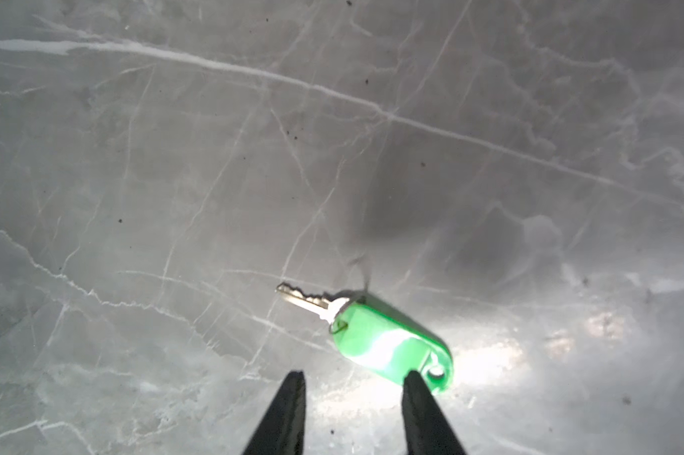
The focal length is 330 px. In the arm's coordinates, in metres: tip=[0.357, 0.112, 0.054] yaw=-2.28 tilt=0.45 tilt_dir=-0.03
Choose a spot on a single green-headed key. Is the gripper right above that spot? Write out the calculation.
Single green-headed key: at (389, 342)
Where the gripper would land: (375, 324)
Error right in the image ≈ 0.004 m
Error up in the image ≈ -0.007 m
Image right, in the arm's axes = (cos(yaw), sin(yaw)) = (cos(-2.28), sin(-2.28)) = (-0.651, -0.759)
Image up, in the arm's axes = (-sin(yaw), cos(yaw)) = (0.759, -0.651)
Move = error right * image right + error up * image up = 0.004 * (-0.651, -0.759) + (-0.007) * (0.759, -0.651) = (-0.008, 0.002) m
Goal = tip + move = (0.357, 0.112) + (-0.008, 0.002) = (0.349, 0.114) m
Distance to move = sqrt((-0.008)^2 + 0.002^2) = 0.008 m
Lined up (within 0.02 m)? 0.008 < 0.02, so yes
